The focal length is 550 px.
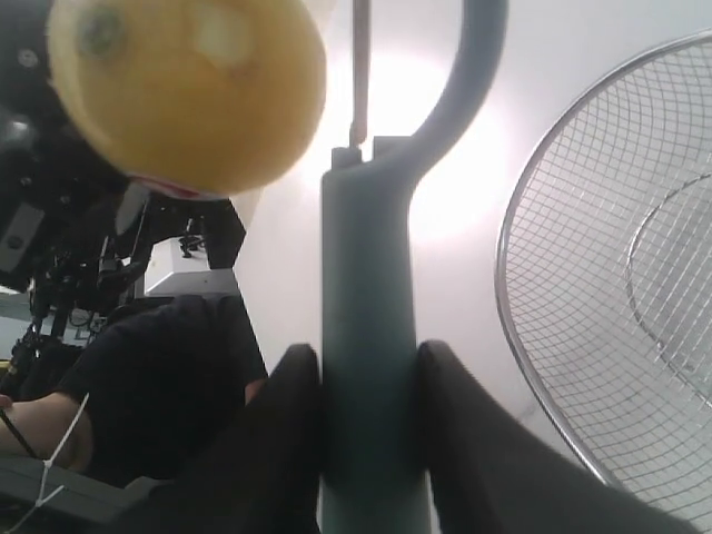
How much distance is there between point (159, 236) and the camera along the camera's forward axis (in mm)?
1754

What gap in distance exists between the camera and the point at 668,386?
0.294m

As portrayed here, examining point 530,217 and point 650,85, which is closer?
point 650,85

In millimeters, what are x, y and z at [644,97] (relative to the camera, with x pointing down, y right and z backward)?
(-90, 178, -341)

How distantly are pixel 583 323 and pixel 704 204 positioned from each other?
97 millimetres

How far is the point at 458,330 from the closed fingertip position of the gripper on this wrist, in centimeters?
34.2

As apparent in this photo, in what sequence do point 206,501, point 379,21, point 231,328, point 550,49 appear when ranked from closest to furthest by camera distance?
point 206,501 < point 550,49 < point 379,21 < point 231,328

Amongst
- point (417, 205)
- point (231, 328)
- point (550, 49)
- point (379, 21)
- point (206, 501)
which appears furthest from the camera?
point (231, 328)

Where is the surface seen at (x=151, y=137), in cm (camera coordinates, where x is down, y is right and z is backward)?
(-2.3, -4.4, -11.8)

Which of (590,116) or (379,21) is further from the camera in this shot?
(379,21)

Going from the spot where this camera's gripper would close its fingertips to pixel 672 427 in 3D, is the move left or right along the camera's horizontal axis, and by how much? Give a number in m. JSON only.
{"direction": "right", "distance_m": 0.162}

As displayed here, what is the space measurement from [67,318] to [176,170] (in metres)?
2.548

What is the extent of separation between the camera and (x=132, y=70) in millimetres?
113

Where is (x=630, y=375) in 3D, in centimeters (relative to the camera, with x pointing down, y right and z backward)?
(7.4, 15.6, -31.3)

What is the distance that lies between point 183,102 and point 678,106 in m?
0.317

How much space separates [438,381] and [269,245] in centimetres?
87.7

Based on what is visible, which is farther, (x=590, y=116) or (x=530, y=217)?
(x=530, y=217)

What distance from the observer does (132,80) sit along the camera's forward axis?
11.4 cm

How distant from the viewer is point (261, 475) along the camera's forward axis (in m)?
0.069

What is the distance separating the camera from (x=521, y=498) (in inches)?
2.42

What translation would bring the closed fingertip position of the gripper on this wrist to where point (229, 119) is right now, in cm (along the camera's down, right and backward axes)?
(-6.1, -2.9, 0.0)

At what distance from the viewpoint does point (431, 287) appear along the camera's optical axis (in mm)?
500

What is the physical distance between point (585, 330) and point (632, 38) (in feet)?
0.675

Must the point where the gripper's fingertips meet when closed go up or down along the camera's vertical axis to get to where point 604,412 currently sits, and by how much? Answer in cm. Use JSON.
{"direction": "down", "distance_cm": 6.4}

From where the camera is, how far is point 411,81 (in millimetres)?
650

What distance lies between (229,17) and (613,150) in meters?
0.317

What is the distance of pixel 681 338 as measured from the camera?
11.63 inches
